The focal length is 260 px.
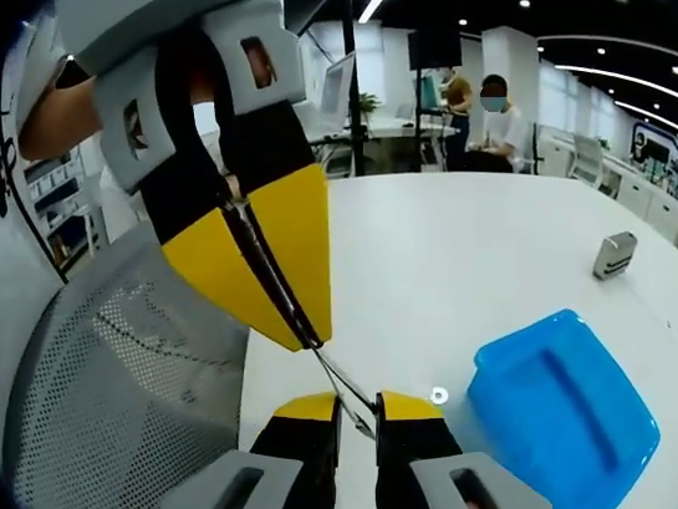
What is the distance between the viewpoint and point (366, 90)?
3.558 metres

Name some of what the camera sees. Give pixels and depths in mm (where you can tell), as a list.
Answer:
- washer (439, 396): 182 mm
- tweezers (335, 373)

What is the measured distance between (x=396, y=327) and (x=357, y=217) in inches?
10.43

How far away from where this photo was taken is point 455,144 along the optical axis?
6.633ft

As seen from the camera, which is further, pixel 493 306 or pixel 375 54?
pixel 375 54

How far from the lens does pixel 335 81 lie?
713 mm

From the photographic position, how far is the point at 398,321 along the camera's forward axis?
25.9 cm

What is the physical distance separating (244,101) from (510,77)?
4.214 m

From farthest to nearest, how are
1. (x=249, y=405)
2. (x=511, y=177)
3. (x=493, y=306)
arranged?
(x=511, y=177)
(x=493, y=306)
(x=249, y=405)

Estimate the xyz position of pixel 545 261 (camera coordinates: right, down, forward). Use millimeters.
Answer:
(315, 9, 313)

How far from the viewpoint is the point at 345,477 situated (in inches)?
5.32

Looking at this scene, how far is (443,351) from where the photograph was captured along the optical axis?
0.220m

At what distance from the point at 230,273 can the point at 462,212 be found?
49.5 centimetres

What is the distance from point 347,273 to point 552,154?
120.88 inches

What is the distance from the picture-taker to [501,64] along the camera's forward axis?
248.6 cm

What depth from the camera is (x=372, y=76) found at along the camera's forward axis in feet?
11.307

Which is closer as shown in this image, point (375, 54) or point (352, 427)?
point (352, 427)

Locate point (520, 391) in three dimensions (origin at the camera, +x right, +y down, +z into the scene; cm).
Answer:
(15.5, 11.8, 16.4)
